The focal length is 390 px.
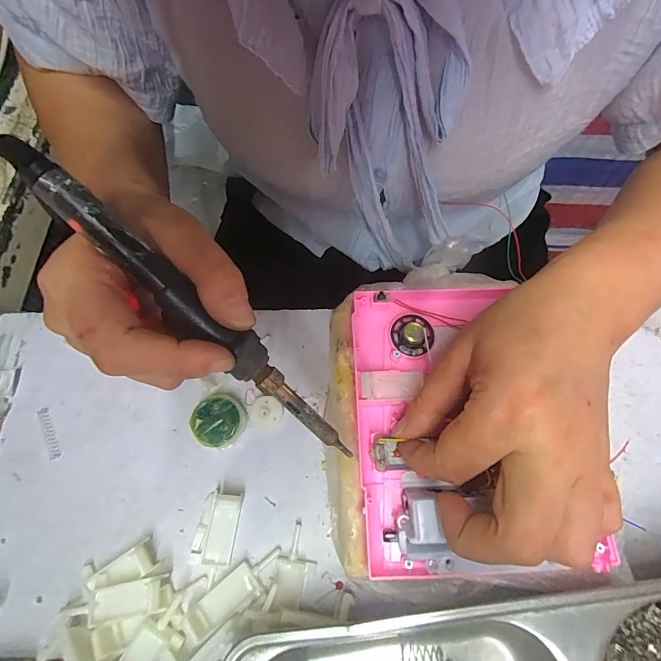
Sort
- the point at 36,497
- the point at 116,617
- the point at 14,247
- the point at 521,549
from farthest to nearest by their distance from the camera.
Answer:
the point at 14,247 → the point at 36,497 → the point at 116,617 → the point at 521,549

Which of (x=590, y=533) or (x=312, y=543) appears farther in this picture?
(x=312, y=543)

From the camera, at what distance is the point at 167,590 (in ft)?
0.779

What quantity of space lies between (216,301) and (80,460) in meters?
0.186

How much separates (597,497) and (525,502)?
0.035 meters

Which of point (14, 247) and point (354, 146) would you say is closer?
point (354, 146)

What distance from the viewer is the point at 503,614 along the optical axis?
0.198m

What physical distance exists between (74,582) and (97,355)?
0.613 feet

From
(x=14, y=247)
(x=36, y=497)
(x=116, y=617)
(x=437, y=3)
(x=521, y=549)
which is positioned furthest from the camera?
(x=14, y=247)

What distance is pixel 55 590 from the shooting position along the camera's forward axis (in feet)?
0.801

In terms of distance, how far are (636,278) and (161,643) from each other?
0.320 meters

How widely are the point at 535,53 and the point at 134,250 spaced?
8.20 inches

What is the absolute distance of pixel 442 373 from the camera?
20.0cm

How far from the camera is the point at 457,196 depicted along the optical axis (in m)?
0.271

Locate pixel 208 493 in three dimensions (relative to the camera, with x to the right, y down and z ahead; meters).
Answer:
(-0.078, 0.105, 0.259)

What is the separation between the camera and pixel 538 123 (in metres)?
0.221

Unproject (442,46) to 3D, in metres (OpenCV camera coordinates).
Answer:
(0.058, -0.146, 0.189)

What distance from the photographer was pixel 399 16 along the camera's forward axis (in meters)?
0.168

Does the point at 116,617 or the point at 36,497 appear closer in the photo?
the point at 116,617

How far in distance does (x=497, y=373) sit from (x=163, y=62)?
0.306m

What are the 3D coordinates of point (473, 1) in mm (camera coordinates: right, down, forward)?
(67, -154, 172)

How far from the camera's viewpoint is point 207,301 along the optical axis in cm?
16.6

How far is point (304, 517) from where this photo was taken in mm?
253
